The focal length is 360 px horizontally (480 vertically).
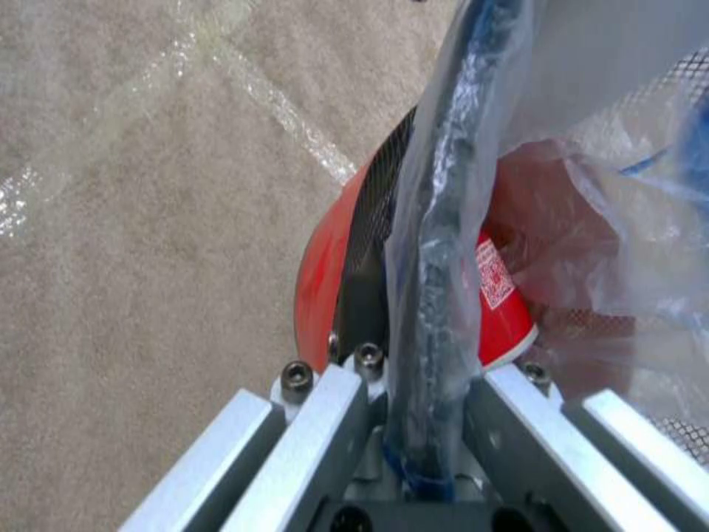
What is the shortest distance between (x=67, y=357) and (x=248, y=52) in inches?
15.94

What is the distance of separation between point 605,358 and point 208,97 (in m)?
0.524

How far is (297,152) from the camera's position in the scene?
1.810 feet

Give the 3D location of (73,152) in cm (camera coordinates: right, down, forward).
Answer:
(-33.4, -10.0, 43.1)

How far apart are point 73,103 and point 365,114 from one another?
416 millimetres

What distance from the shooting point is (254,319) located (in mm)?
450

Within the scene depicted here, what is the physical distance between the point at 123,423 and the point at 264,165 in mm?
296

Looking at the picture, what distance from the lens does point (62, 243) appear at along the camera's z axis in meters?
0.397

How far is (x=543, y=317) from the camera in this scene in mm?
223

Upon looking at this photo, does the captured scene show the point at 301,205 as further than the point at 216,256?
Yes

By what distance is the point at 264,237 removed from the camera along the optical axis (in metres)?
0.489

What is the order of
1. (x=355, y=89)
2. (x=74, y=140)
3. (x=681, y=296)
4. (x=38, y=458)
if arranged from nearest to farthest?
(x=681, y=296) → (x=38, y=458) → (x=74, y=140) → (x=355, y=89)

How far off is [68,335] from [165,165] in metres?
0.187

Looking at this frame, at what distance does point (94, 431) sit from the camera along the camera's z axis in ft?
1.171

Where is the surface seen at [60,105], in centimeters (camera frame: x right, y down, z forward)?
(-35.9, -14.6, 44.3)

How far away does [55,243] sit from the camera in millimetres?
395

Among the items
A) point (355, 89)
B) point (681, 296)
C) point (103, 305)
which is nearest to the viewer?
point (681, 296)

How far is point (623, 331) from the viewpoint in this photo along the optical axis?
7.67 inches

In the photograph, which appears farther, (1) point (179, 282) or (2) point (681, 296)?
(1) point (179, 282)

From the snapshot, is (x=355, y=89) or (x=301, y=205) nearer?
(x=301, y=205)

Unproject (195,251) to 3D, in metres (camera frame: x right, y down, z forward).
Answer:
(-0.195, -0.012, 0.448)

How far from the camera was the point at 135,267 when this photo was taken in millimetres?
417

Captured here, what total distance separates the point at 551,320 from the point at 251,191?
0.398 metres
